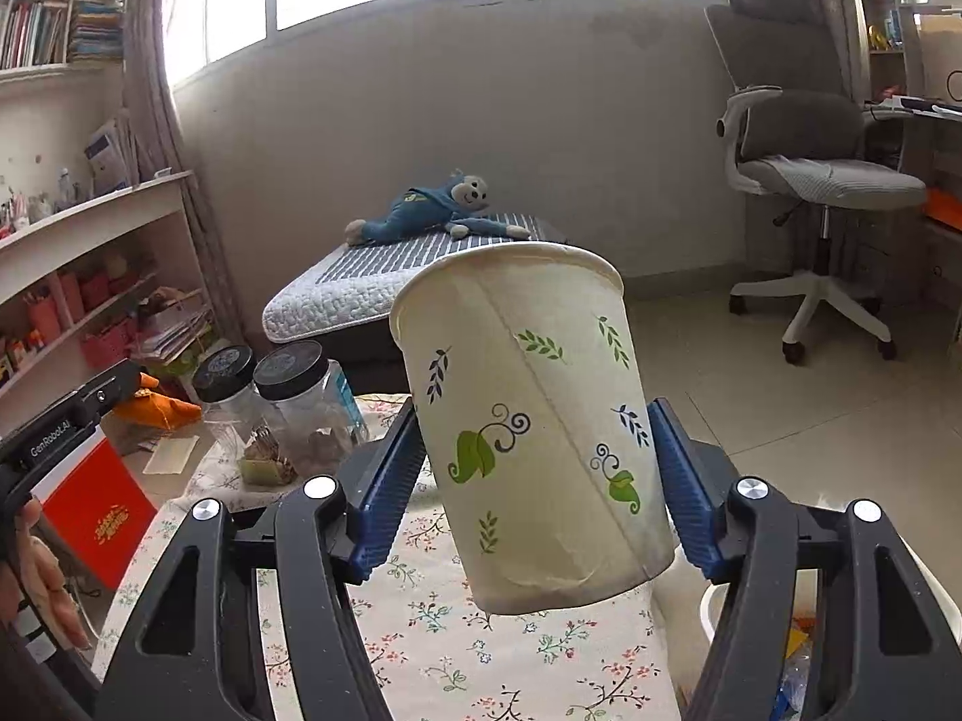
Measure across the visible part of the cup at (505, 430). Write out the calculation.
True size: about 5.2 cm
Edge pixels: (426, 448), (644, 401)
Size in pixels = sqrt((644 - 426)^2 + (448 - 401)^2) = 223 px
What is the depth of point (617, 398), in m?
0.091
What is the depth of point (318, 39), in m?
0.974
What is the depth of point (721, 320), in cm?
121.0
